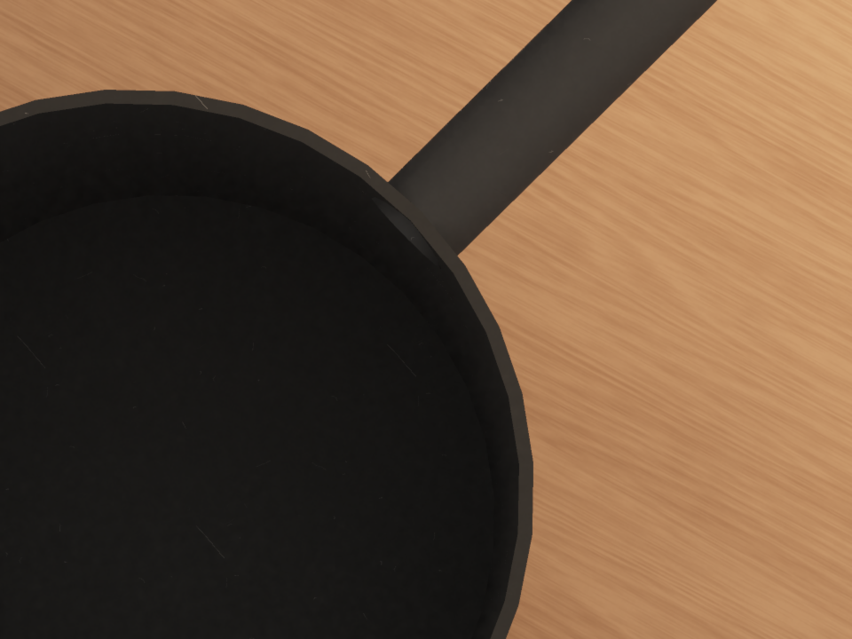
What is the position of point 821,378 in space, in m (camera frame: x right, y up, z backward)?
(0.097, -0.014, -0.645)

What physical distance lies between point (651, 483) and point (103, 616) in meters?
0.137

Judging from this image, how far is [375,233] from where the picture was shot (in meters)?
0.600

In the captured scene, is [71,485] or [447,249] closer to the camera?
[447,249]

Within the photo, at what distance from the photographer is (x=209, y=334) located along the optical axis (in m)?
0.642

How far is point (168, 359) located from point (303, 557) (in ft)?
0.192

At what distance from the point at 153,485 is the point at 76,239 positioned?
6.4cm

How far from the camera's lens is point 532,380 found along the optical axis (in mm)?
644

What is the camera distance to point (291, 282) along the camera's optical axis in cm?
64.3

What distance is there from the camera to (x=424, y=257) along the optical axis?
572mm

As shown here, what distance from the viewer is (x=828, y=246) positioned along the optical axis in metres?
0.649

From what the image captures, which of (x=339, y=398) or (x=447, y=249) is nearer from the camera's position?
(x=447, y=249)

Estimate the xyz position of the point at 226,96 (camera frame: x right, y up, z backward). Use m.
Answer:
(-0.050, 0.056, -0.654)

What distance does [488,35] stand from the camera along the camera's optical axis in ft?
2.154

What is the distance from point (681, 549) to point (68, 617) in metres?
0.149

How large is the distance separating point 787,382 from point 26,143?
0.197 m

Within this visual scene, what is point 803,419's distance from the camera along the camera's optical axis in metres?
0.643

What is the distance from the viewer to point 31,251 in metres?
0.644

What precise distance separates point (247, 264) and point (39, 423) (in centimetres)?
6.3

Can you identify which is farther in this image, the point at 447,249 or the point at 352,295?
the point at 352,295

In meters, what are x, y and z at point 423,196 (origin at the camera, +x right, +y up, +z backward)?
(0.000, 0.026, -0.554)
